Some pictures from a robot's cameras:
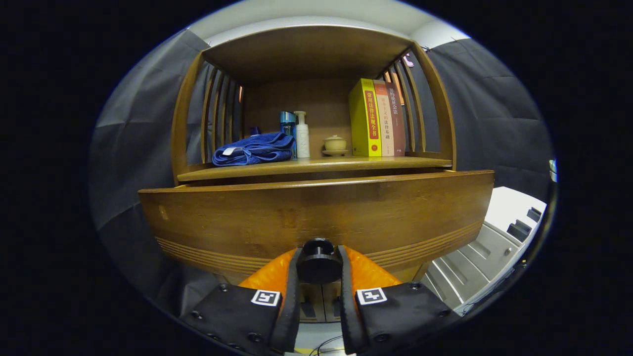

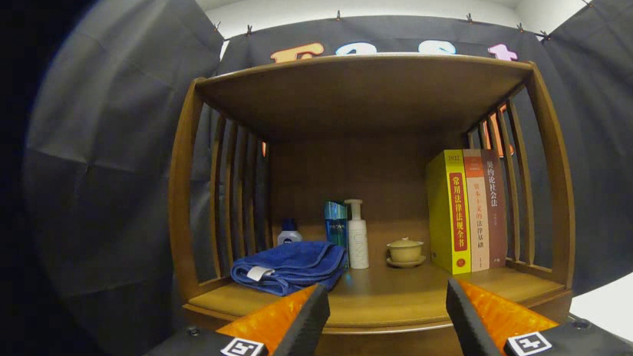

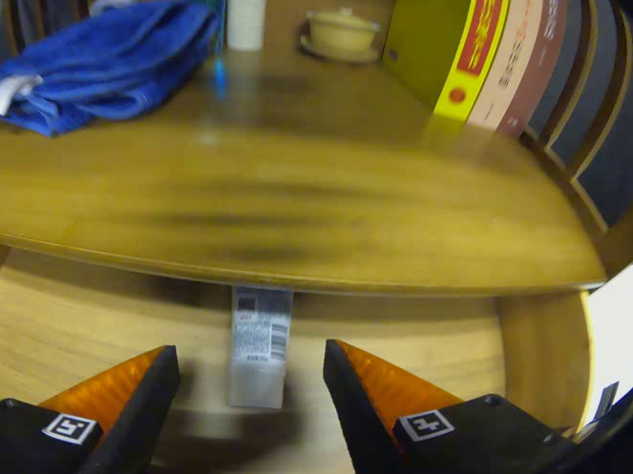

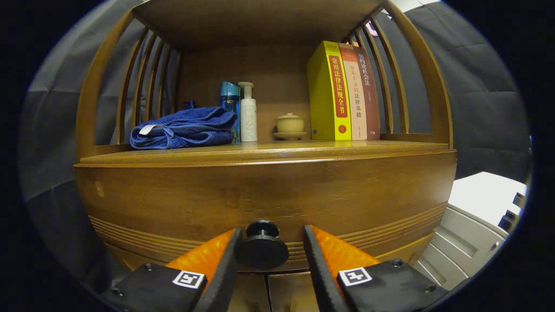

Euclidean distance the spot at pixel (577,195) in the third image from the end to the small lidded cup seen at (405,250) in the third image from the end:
116.4 cm
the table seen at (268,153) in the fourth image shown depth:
16.1 cm
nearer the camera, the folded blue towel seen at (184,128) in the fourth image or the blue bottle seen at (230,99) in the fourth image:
the folded blue towel
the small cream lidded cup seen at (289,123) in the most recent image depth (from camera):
46.1 cm
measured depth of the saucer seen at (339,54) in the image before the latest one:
32.7 cm
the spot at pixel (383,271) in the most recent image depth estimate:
6.0 cm
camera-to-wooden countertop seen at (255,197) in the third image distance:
14.4 cm
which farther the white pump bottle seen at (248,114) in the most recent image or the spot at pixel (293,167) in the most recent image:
the white pump bottle seen at (248,114) in the most recent image
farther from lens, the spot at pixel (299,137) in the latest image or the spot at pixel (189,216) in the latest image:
the spot at pixel (299,137) in the latest image
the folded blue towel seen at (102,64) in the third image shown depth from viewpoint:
15.5 cm
